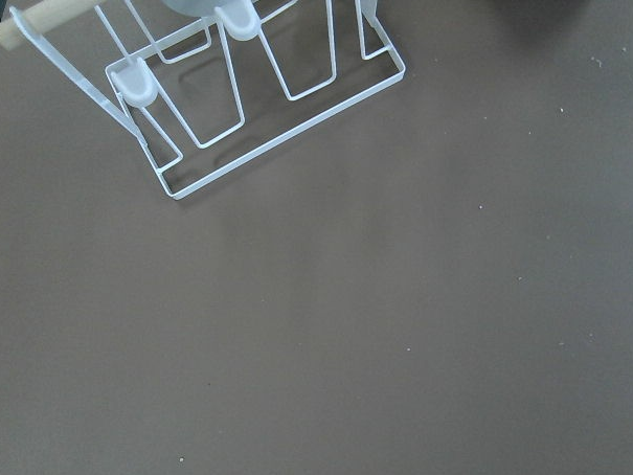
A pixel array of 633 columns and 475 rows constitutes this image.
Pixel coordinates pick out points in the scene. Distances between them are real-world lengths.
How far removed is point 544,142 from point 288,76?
22.6cm

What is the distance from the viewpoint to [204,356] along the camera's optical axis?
398mm

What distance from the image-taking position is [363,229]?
40.8cm

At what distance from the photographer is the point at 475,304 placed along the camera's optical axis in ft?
1.307

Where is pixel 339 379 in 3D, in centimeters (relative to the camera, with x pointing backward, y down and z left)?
(-39.3, 11.4, -1.9)

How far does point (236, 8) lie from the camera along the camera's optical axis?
0.268m

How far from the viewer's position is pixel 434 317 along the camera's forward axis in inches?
15.66

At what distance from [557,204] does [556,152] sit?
0.147 feet

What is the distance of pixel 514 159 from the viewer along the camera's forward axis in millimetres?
413

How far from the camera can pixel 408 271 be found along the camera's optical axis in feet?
1.322

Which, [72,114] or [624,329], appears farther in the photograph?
[72,114]

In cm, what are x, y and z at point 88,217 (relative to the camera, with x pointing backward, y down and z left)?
(-41.5, -1.7, 19.5)

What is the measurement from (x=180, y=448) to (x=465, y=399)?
231 millimetres

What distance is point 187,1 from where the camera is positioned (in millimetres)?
341

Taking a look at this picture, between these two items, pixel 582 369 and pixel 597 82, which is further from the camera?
pixel 597 82

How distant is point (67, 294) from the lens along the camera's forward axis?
16.02 inches

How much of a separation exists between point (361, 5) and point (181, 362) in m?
0.341

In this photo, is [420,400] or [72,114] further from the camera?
[72,114]

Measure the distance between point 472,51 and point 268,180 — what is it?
210 millimetres

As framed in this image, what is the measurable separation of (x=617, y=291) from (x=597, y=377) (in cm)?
7.1

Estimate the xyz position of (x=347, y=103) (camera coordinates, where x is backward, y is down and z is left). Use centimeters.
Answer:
(-42.0, -11.6, -2.7)
